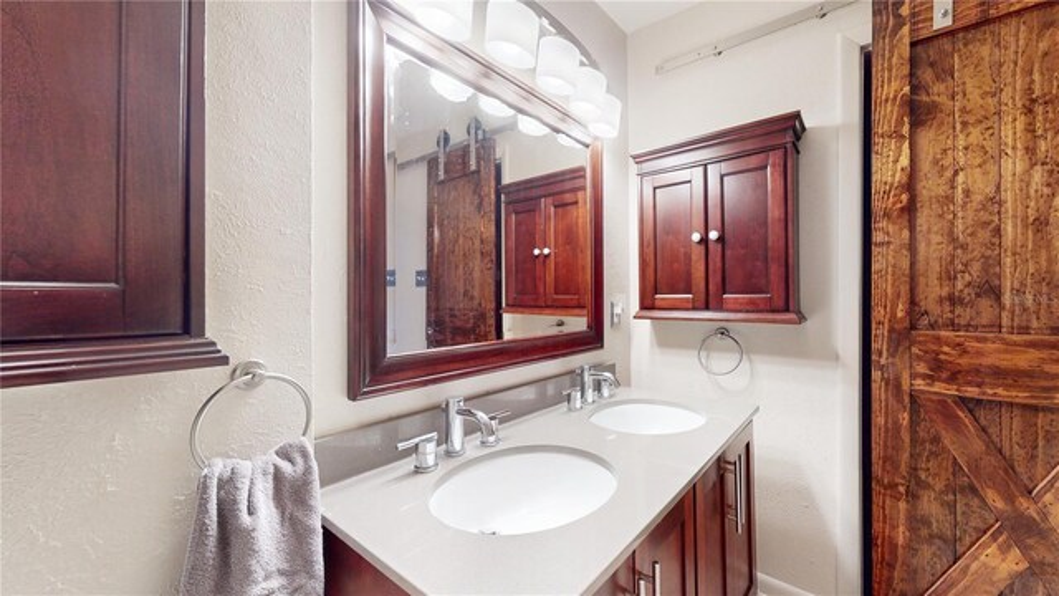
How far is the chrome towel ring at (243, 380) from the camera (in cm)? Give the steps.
Edge pixels: (188, 436), (312, 401)
Real size ≈ 22.4 cm
Size in the image = √((312 − 188)² + (436 − 401)²) = 129 px
Focal length ≈ 410 px
Depth = focal length × real size / size in the image = 410 × 22.4 / 129 = 71.2 cm
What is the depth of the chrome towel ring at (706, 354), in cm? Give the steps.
Edge pixels: (704, 336), (736, 371)
Real size ≈ 20.2 cm
Size in the image = √((736 − 704)² + (371 − 336)²) = 47 px
Depth = focal length × real size / size in the image = 410 × 20.2 / 47 = 176.2 cm
